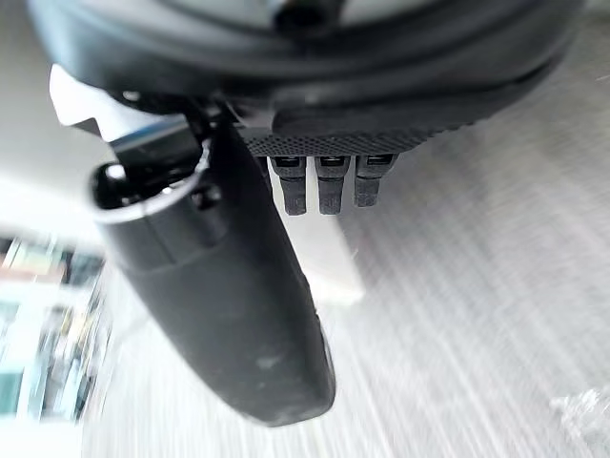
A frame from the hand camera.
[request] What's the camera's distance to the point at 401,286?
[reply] 68.9 cm
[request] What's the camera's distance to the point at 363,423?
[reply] 65.7 cm
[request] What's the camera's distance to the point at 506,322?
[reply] 55.1 cm
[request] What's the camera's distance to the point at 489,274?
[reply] 58.9 cm
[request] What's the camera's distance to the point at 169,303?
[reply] 5.4 cm
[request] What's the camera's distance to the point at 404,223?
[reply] 72.7 cm
